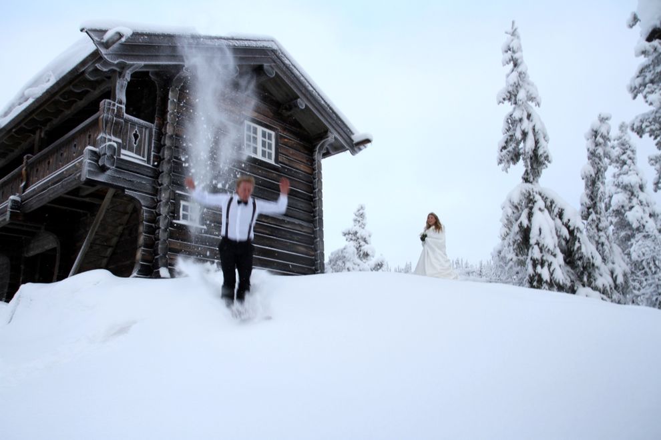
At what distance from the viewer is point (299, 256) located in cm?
1228

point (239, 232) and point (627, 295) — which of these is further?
point (627, 295)

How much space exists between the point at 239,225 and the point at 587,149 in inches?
808

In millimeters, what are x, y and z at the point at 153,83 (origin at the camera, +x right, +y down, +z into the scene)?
(-3996, -3078, 10539)

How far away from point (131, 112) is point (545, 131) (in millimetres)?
12888

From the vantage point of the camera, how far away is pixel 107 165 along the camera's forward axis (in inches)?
334

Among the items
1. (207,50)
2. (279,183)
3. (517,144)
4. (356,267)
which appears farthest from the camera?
(356,267)

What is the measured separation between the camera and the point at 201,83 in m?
11.0

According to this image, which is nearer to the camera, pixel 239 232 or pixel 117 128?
pixel 239 232

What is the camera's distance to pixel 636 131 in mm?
13727

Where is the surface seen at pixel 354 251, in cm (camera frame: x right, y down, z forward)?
(151, 196, 2891)

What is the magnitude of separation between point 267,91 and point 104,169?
17.2 feet

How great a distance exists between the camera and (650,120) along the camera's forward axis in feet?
43.8

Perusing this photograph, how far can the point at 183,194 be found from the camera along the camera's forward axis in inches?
394

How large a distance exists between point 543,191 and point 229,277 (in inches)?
502

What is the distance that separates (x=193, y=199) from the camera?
10.2 meters

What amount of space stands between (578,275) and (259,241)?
10.9 meters

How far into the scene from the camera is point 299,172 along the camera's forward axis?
1291 centimetres

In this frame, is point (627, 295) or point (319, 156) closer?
point (319, 156)

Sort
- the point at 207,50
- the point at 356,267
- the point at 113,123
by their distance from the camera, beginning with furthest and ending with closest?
the point at 356,267
the point at 207,50
the point at 113,123

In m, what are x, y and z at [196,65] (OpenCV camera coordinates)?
(-2.96, -3.44, 10.35)

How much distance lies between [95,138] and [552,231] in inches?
517

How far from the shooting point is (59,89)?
9836mm
